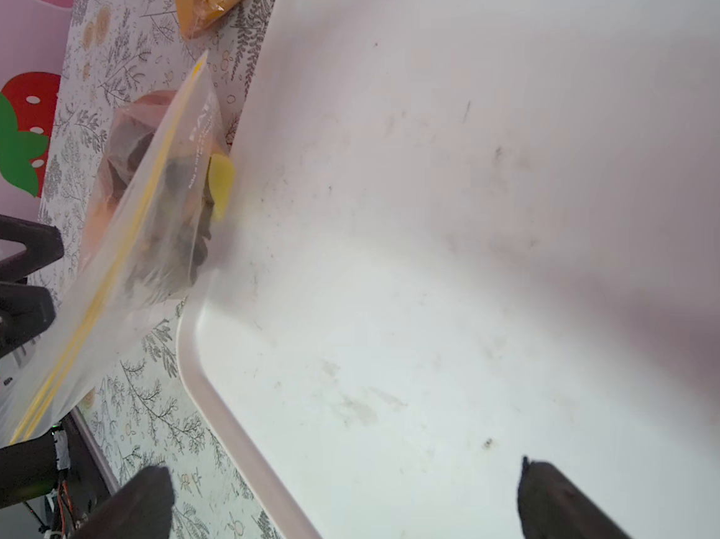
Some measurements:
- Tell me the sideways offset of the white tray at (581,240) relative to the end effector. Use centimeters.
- The off-center distance of the white tray at (581,240) from the gripper centerline is 8.1 cm right.
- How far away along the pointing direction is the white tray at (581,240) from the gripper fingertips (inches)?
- Measured along the approach axis, the fingertips are short of the white tray at (581,240) by 2.7 in.
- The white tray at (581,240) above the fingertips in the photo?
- Yes.
